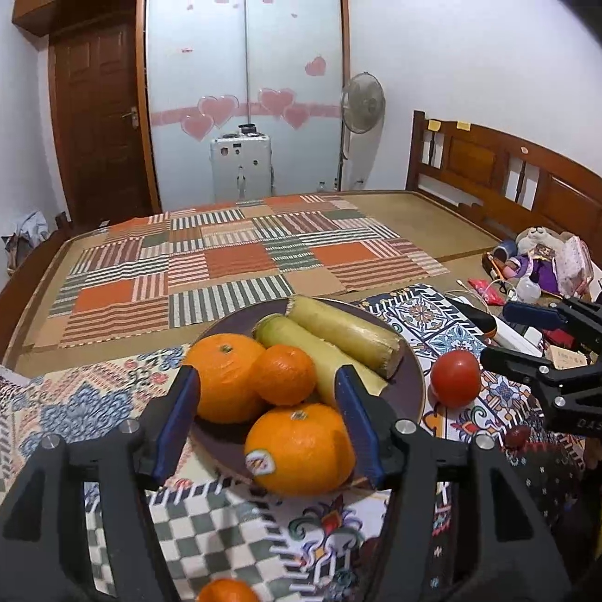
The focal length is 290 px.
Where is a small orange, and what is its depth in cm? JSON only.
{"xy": [284, 374], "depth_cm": 15.1}
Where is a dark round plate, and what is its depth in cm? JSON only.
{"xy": [414, 375], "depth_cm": 20.3}
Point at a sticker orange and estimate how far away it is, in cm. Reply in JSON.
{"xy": [298, 447], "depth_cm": 12.5}
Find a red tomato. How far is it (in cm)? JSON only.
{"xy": [455, 377], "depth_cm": 18.3}
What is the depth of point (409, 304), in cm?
31.7
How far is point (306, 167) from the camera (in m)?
2.036
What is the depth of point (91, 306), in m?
0.635
